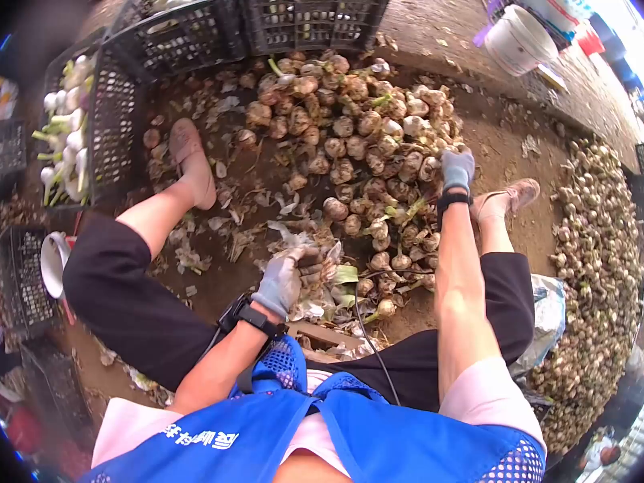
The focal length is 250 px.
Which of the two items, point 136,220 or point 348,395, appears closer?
point 348,395

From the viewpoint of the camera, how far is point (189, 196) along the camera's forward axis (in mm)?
454

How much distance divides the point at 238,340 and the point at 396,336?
1.558ft

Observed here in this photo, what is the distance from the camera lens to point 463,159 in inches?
16.11

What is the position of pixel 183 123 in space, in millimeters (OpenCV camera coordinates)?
(-350, -292, 503)

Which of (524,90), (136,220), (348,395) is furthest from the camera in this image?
(524,90)

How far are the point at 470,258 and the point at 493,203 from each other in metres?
0.34

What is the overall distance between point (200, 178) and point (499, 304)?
642 mm

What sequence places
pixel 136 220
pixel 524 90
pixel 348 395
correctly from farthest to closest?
pixel 524 90, pixel 136 220, pixel 348 395

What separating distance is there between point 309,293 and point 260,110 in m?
0.45

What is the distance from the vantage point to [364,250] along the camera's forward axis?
2.040 feet

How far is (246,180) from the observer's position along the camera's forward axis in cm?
59.1

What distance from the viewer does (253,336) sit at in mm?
335

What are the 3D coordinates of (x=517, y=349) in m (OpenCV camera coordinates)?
(0.315, 0.178, 0.282)

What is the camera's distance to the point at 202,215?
612 millimetres

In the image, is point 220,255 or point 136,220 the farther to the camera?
point 220,255

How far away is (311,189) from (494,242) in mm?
465

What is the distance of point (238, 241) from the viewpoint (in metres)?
0.61

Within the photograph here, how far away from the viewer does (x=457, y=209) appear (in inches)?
14.58

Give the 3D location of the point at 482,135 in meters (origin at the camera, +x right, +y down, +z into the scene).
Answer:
(0.502, -0.334, 0.614)

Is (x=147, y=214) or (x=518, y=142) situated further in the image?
(x=518, y=142)

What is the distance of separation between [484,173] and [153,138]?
962 mm

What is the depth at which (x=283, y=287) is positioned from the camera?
0.37 m
